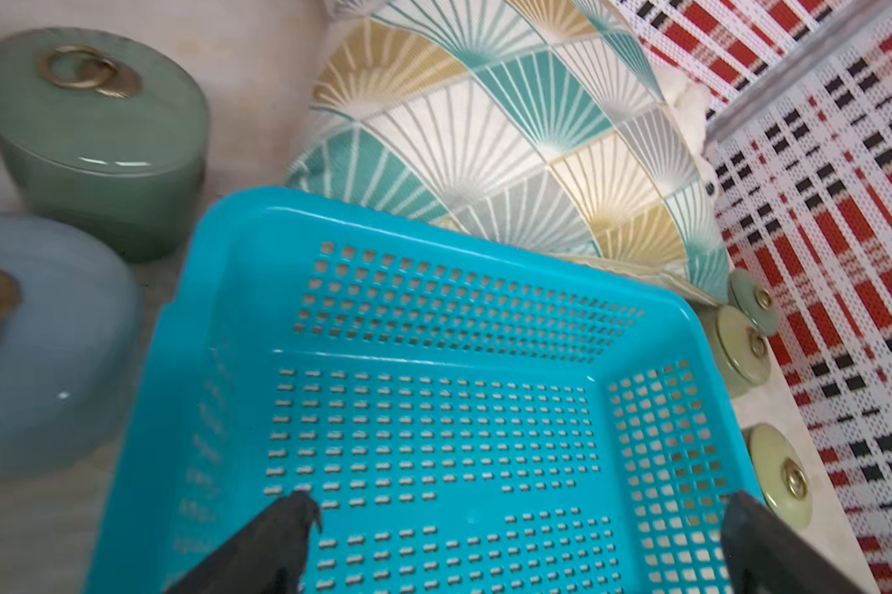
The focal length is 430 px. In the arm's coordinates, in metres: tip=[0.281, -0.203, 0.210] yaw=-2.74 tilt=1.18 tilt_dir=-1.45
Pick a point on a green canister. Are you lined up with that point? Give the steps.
Green canister: at (96, 110)
Going straight down, the gripper lands at: (301, 570)
Error right in the picture ≈ -0.146 m
Error up in the picture ≈ 0.150 m
Picture right, in the arm's axes = (cos(yaw), sin(yaw)) = (cos(-2.74), sin(-2.74)) = (-0.920, -0.391)
Picture up, in the arm's axes = (-sin(yaw), cos(yaw)) = (0.391, -0.920)
Move = error right * picture right + error up * picture up = -0.146 * (-0.920, -0.391) + 0.150 * (0.391, -0.920) = (0.193, -0.081) m
Goal = tip + move = (0.281, -0.203) + (0.193, -0.081) = (0.474, -0.284) m
Length of the move = sqrt(0.193^2 + (-0.081)^2) = 0.209 m
Lined up (within 0.02 m)? 0.209 >= 0.02, so no
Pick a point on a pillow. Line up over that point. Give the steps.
Pillow: at (489, 115)
Going straight down, the gripper lands at: (301, 570)
Error right in the picture ≈ 0.020 m
Error up in the picture ≈ 0.212 m
Picture right, in the arm's axes = (cos(yaw), sin(yaw)) = (cos(-2.74), sin(-2.74)) = (-0.920, -0.391)
Picture up, in the arm's axes = (-sin(yaw), cos(yaw)) = (0.391, -0.920)
Move = error right * picture right + error up * picture up = 0.020 * (-0.920, -0.391) + 0.212 * (0.391, -0.920) = (0.064, -0.203) m
Goal = tip + move = (0.281, -0.203) + (0.064, -0.203) = (0.345, -0.406) m
Length of the move = sqrt(0.064^2 + (-0.203)^2) = 0.213 m
Already lined up (within 0.02 m)? 0.213 >= 0.02, so no
